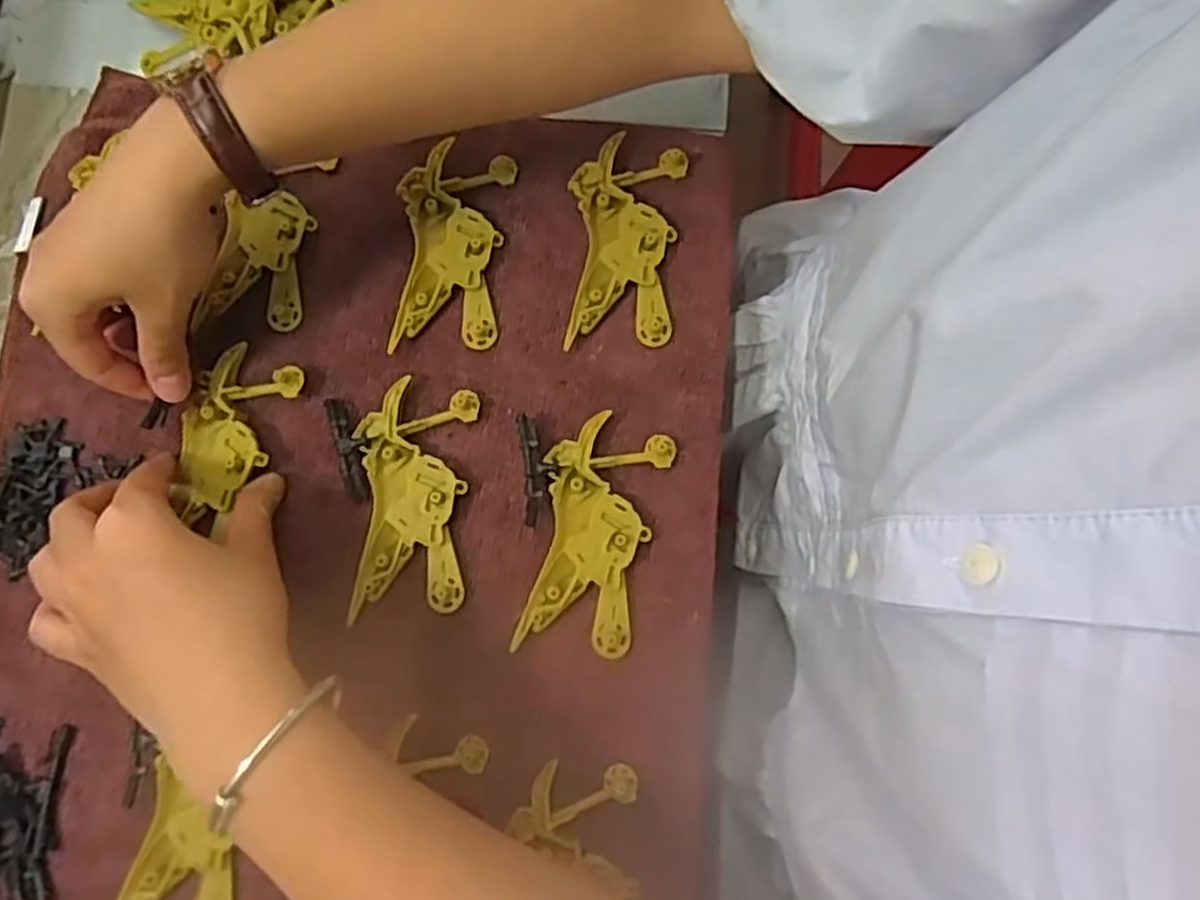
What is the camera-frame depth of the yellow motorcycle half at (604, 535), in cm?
35.1
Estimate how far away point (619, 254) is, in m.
0.38
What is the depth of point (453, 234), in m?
0.38
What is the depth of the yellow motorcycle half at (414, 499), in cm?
35.8
